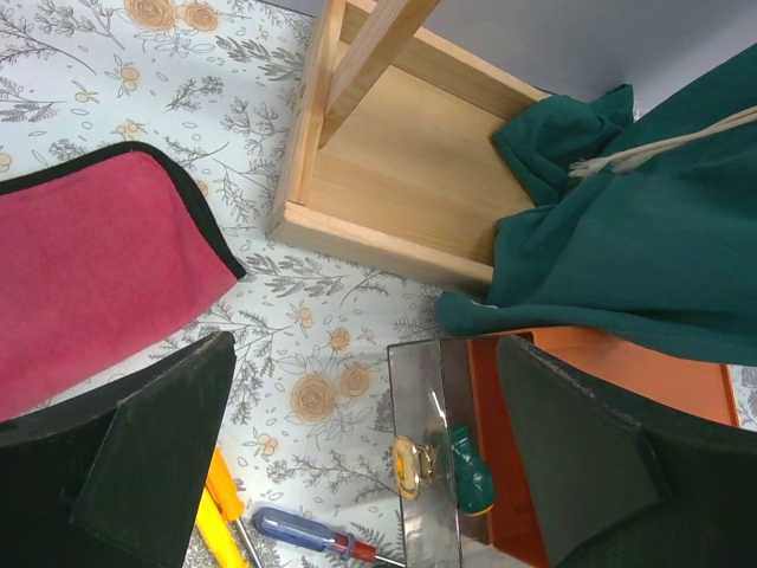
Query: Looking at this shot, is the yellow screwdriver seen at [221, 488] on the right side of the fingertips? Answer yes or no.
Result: no
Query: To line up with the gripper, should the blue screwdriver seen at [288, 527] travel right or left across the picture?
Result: right
